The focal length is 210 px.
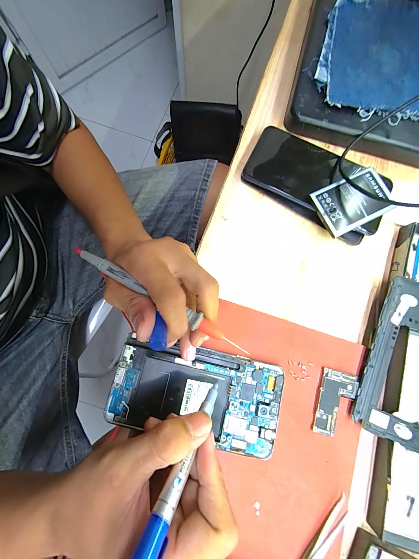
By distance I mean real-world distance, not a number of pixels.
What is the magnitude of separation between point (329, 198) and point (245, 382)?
0.20 meters

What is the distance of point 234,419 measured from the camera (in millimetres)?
183

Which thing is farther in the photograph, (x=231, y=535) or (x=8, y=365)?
(x=8, y=365)

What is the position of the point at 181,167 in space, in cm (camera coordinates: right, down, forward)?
(-4.5, -18.0, 33.7)

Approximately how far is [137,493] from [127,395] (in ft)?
0.25

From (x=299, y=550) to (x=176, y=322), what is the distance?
224 mm

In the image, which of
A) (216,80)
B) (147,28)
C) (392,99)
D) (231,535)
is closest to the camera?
(231,535)

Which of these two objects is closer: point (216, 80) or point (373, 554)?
point (373, 554)

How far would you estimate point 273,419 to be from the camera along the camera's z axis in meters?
0.18

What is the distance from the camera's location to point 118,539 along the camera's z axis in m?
0.11

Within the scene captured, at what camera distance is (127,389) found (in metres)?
0.19

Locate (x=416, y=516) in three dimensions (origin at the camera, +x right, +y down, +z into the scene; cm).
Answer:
(18.5, 21.1, 18.7)

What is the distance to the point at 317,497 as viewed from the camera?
7.17 inches

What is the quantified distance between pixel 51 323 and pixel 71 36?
57.64 inches

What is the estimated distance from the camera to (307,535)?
0.582 ft

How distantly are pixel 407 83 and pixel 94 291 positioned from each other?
52.9 cm

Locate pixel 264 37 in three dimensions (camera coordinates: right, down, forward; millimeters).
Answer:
(160, -704, 613)

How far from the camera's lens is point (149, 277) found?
141 millimetres

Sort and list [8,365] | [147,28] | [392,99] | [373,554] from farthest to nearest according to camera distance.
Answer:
1. [147,28]
2. [8,365]
3. [392,99]
4. [373,554]

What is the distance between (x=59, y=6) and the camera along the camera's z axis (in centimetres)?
95.5

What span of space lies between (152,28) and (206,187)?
155.2 centimetres

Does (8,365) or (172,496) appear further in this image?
(8,365)

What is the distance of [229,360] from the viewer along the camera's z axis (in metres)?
0.19
